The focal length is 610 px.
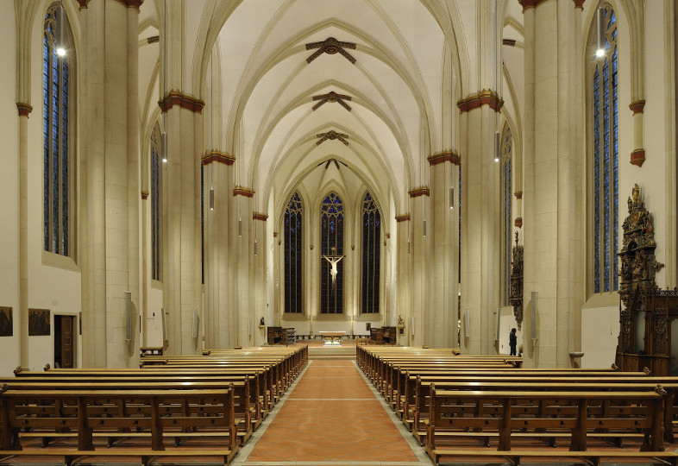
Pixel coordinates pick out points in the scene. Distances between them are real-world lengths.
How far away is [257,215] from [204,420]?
28.7 meters

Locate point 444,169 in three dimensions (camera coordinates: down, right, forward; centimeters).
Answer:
(-229, 382, 2217)

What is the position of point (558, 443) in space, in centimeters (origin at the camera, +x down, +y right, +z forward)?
(237, 248, 693)

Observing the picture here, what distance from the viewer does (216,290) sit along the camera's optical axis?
22.0 meters

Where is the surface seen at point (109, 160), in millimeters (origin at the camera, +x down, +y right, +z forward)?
(-1333, -4188, 11211)

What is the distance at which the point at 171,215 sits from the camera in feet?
53.5

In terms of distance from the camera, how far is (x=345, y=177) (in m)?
46.2

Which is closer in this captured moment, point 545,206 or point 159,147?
point 545,206

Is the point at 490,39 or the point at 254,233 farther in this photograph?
the point at 254,233

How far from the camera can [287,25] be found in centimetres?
2312

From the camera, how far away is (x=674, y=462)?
574 cm

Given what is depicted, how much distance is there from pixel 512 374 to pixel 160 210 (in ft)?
73.6

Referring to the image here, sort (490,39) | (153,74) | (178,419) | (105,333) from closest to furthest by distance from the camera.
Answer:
(178,419)
(105,333)
(490,39)
(153,74)

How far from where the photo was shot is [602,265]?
59.0ft

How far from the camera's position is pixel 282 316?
152ft

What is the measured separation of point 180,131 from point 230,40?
7.13 meters

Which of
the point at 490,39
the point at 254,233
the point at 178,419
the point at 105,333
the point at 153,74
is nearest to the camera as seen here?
the point at 178,419

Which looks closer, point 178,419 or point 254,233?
point 178,419

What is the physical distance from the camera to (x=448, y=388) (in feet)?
23.6

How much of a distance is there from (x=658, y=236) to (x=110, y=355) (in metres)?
11.8

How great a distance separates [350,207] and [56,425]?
136 ft

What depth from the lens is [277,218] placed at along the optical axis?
43438 mm

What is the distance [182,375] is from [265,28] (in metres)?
16.8
